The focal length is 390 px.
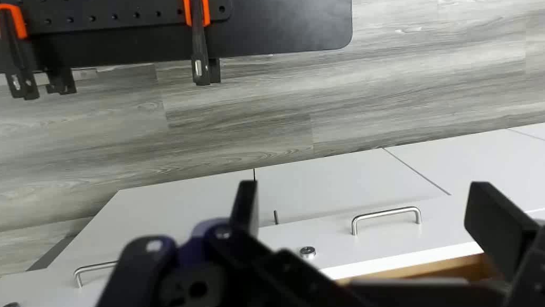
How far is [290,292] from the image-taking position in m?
0.083

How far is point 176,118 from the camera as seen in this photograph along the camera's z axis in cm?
122.2

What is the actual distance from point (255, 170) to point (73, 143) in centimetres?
55.8

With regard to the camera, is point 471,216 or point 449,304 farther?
point 471,216

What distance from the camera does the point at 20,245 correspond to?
1.276m

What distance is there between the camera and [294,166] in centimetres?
118.6

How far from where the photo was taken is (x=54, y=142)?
3.916ft

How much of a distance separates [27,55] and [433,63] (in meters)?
1.108

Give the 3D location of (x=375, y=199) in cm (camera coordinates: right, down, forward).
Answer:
(22.3, 10.1, 83.1)

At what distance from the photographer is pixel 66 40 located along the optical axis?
499 mm

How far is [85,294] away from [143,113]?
726mm

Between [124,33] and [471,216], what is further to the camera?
[124,33]

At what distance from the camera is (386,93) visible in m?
1.234

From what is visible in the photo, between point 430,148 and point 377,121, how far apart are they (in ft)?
0.652

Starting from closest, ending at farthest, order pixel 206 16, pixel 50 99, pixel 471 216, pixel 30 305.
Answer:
pixel 471 216 < pixel 206 16 < pixel 30 305 < pixel 50 99

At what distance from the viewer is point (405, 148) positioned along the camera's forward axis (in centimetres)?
116.4

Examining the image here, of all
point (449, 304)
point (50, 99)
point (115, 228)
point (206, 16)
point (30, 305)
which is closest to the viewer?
point (449, 304)

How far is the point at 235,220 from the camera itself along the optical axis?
126mm

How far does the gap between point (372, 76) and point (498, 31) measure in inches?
16.99

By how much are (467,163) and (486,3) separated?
0.570 metres

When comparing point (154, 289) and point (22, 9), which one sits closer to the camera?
point (154, 289)

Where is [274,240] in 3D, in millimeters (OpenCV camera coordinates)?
(3, 133, 591)

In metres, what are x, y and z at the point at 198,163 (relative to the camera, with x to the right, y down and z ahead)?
(-0.238, 0.032, 1.267)
